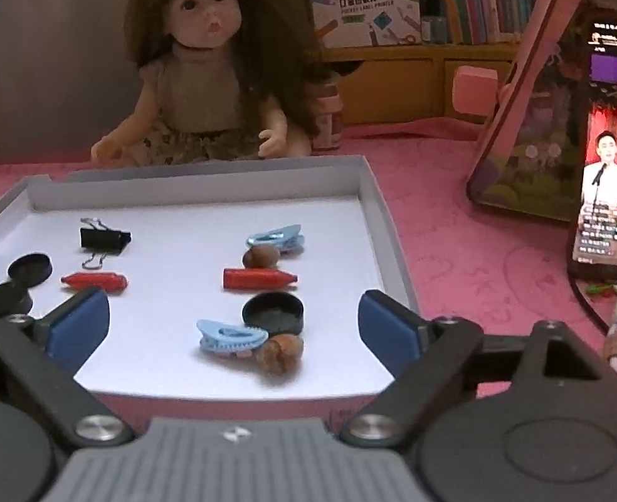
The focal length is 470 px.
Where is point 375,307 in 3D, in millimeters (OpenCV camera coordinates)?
(18, 16, 127)

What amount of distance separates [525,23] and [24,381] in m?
0.594

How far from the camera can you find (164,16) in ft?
1.149

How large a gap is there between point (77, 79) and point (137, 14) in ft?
0.490

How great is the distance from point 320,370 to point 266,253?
0.092 metres

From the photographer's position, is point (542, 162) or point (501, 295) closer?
point (501, 295)

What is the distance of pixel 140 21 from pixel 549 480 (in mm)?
427

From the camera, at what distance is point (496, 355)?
0.090 meters

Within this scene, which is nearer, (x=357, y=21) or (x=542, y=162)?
(x=542, y=162)

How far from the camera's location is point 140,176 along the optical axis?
0.366m

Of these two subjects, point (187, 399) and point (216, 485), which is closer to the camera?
point (216, 485)

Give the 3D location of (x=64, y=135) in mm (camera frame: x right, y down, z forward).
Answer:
(-281, -129, 475)

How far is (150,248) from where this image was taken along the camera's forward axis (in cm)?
32.5

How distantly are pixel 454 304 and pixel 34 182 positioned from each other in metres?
0.355

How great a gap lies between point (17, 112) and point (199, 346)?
1.353 ft

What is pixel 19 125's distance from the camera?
0.465 metres

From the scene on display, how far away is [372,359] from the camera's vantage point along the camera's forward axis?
241mm

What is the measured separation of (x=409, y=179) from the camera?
404mm

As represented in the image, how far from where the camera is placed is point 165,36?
37.1 centimetres

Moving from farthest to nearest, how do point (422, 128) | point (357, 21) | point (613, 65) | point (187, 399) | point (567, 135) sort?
point (422, 128), point (357, 21), point (567, 135), point (613, 65), point (187, 399)

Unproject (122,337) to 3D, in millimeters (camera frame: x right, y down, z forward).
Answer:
(-106, 53, 254)

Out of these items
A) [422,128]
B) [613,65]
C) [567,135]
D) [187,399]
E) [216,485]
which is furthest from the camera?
[422,128]

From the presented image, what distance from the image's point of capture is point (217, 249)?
1.061 feet
